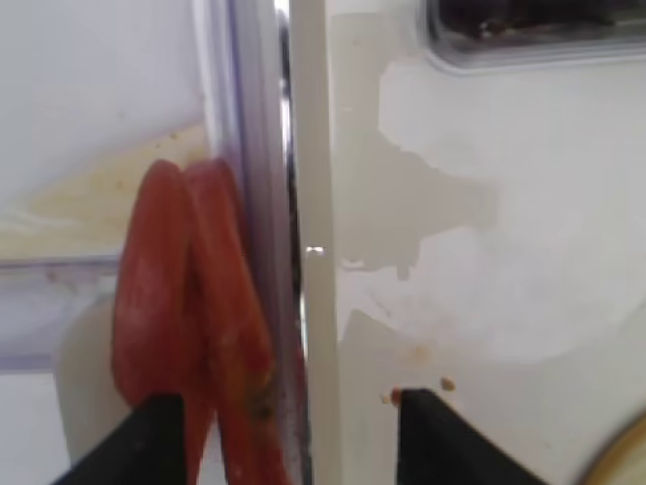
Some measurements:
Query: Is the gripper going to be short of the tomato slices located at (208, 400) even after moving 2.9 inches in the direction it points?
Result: no
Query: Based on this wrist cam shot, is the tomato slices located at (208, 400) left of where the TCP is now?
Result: yes
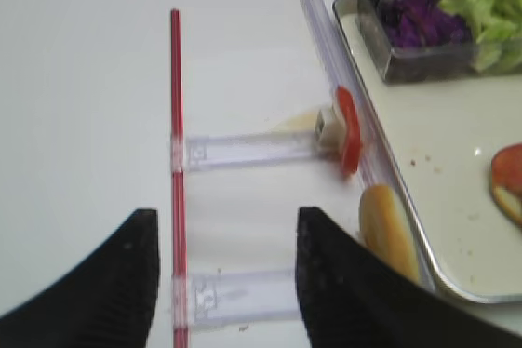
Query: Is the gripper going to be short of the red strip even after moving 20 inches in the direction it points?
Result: no
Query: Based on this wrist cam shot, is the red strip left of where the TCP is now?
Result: yes
